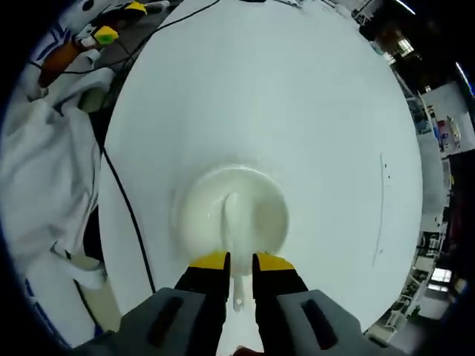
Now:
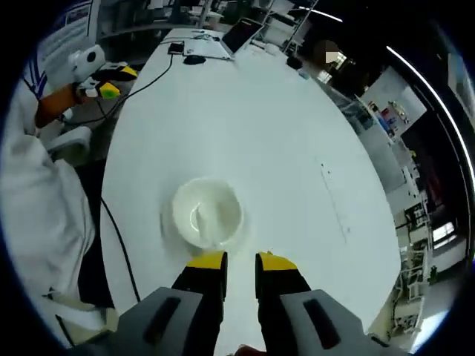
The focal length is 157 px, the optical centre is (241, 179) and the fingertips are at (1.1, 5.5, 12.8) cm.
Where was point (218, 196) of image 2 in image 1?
[259, 195]
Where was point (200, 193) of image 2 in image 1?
[235, 185]
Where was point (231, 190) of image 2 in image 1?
[277, 190]
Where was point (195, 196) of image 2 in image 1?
[226, 187]
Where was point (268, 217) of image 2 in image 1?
[312, 222]
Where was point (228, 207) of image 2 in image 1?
[271, 212]
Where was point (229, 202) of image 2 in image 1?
[273, 206]
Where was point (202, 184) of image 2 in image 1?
[240, 175]
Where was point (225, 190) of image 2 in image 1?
[269, 188]
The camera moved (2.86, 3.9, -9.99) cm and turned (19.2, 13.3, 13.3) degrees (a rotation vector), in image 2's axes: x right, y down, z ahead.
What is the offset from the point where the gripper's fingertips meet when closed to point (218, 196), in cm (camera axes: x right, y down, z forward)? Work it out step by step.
Same point in image 1: (259, 195)
Lens distortion: small
Without the rotation = (259, 195) rotated by (-19.2, -13.3, -13.3) degrees = (232, 251)
Shift in y = 251 − 196 = 55 px
Pixels from centre = 251 − 179 = 72 px
Depth = (focal length × move down − pixels from centre × move ahead) ÷ shift = (157 × 3.9 − 72 × (-9.99)) ÷ 55 = (612.3 − (-719.28)) ÷ 55 = 1331.58 ÷ 55 = 24.2 cm
Right of the camera = (x − centre x) × depth ÷ focal length = (218 − 241) × 24.2 ÷ 157 = -3.5 cm
Down from the camera = (y − centre y) × depth ÷ focal length = (196 − 179) × 24.2 ÷ 157 = 2.6 cm
From the fingertips = (right, down, depth) − fingertips = (-3.5, 2.6, 24.2) − (1.1, 5.5, 12.8) = (-4.6, -2.9, 11.4) cm
Between the fingers? no
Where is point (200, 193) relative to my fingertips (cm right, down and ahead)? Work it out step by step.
Same point in image 1: (235, 185)
Lens distortion: small
Without the rotation = (235, 185) rotated by (-19.2, -13.3, -13.3) degrees = (204, 248)
Shift in y = 248 − 193 = 55 px
Pixels from centre = 248 − 179 = 69 px
Depth = (focal length × move down − pixels from centre × move ahead) ÷ shift = (157 × 3.9 − 69 × (-9.99)) ÷ 55 = (612.3 − (-689.31)) ÷ 55 = 1301.61 ÷ 55 = 23.7 cm
Right of the camera ≈ -6.2 cm
Down from the camera ≈ 2.3 cm
From the fingertips = (right, down, depth) − fingertips = (-6.2, 2.3, 23.7) − (1.1, 5.5, 12.8) = (-7.3, -3.2, 10.9) cm
Between the fingers? no
